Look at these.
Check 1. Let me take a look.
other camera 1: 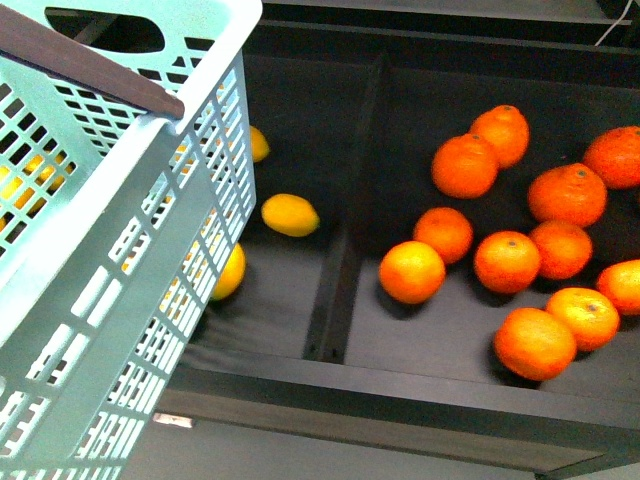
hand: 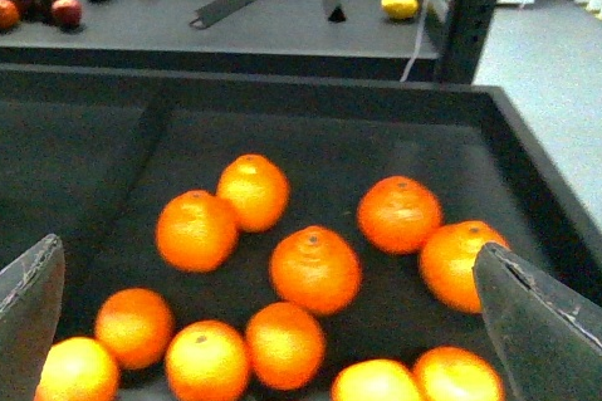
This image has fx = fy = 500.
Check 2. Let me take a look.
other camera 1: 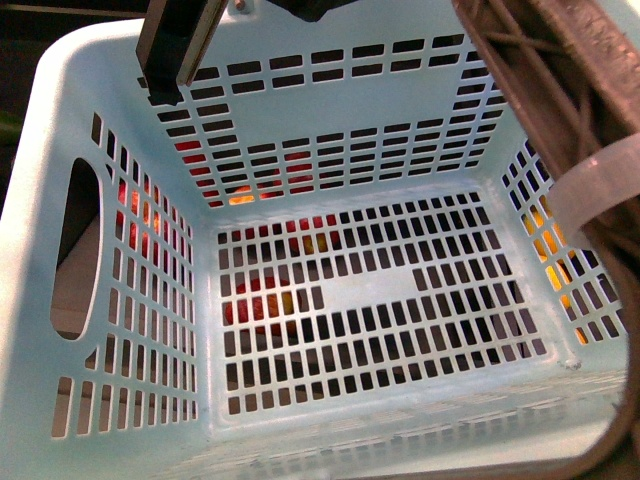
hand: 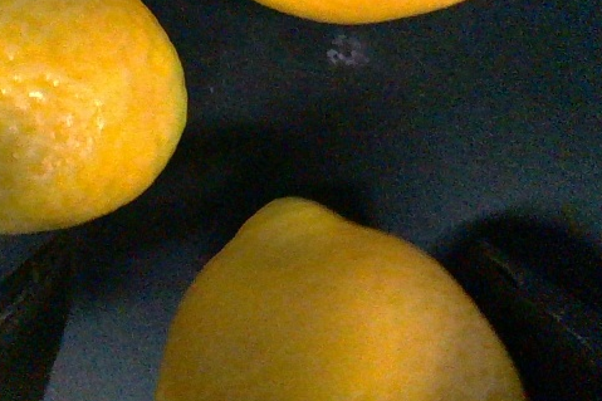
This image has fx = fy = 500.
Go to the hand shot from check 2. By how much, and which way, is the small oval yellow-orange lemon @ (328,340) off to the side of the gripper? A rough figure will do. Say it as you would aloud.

six millimetres right

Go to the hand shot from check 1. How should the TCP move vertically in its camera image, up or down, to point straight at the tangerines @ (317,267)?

down

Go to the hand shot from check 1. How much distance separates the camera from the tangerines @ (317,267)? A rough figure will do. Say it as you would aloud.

five hundred twenty millimetres

